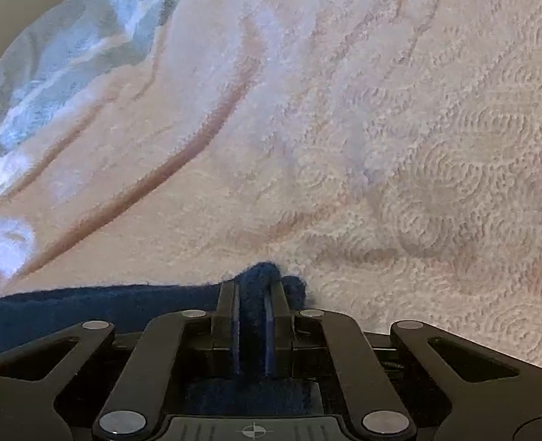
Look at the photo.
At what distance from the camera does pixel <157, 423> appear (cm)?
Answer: 5.8
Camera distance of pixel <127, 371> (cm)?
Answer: 7.1
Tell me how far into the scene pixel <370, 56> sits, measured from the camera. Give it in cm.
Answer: 22.6
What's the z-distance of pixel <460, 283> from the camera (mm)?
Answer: 153
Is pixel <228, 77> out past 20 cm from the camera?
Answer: Yes.
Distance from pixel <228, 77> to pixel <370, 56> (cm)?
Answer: 10.7
